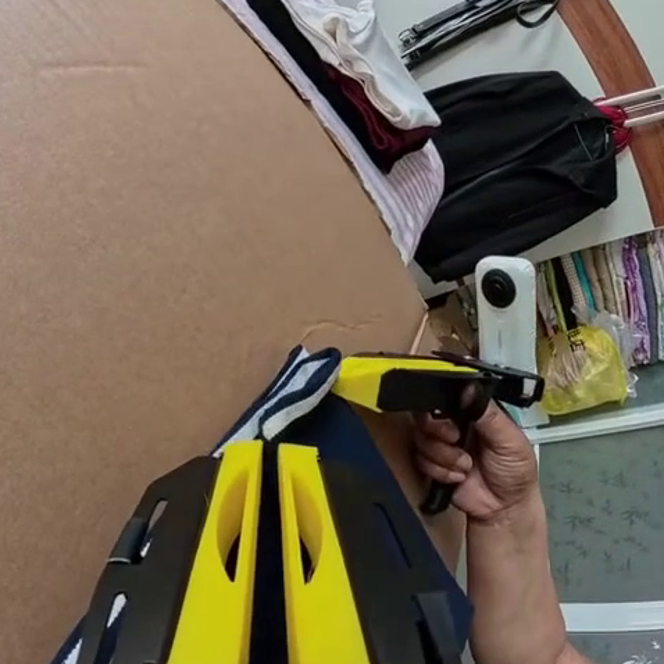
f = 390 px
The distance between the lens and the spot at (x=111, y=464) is 0.160 metres.
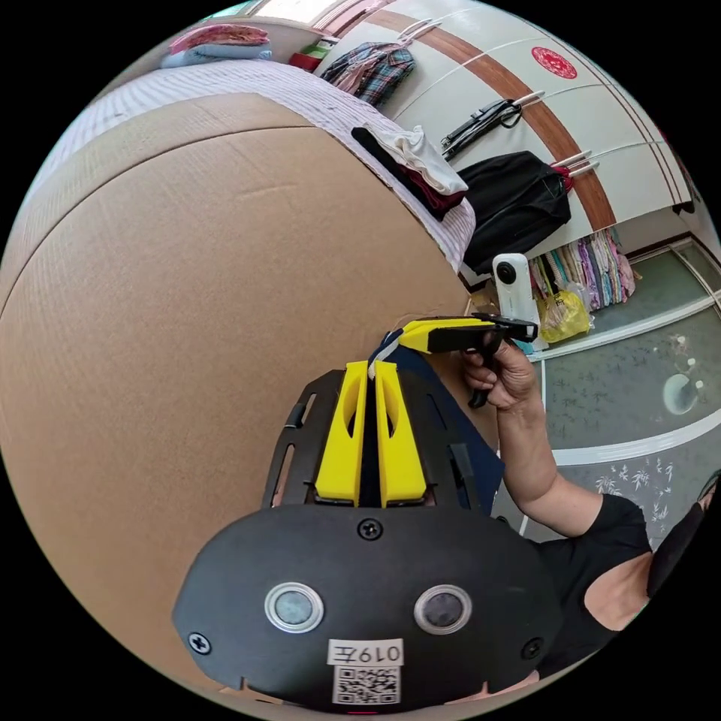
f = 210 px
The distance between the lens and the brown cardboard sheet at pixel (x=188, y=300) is 0.152 metres.
